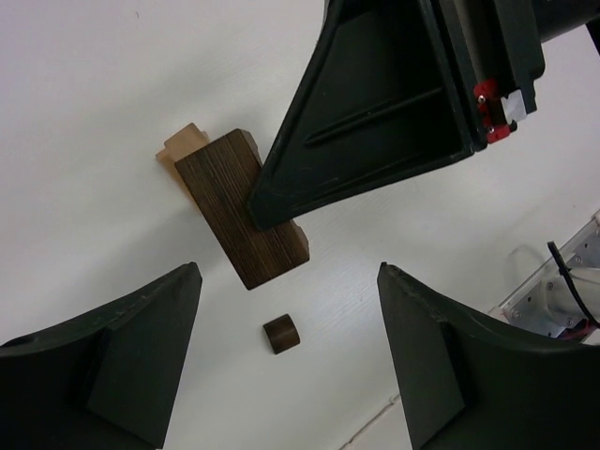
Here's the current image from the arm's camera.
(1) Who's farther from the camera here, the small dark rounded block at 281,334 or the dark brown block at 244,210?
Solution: the small dark rounded block
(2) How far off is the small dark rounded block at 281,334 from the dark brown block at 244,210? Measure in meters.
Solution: approximately 0.259 m
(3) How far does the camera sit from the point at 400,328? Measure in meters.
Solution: approximately 0.114 m
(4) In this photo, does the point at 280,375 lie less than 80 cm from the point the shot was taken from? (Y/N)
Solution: Y
